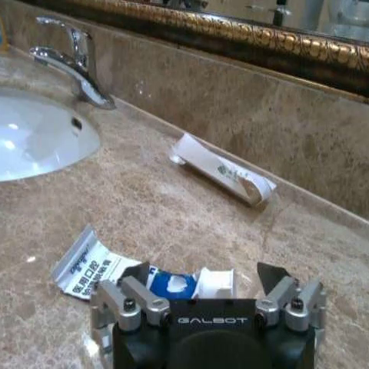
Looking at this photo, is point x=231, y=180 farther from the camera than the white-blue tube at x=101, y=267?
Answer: yes
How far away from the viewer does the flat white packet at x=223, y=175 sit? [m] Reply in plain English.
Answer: Looking through the camera, the flat white packet at x=223, y=175 is about 0.357 m away.
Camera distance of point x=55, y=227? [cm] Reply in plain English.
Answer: The z-distance from the camera to point x=55, y=227 is 26.6 cm.
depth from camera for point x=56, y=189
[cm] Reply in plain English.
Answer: Point x=56, y=189 sits 31.9 cm from the camera.
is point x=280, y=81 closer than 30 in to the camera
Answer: yes
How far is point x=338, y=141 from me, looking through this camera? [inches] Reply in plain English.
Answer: From the lens, point x=338, y=141 is about 14.9 in away.
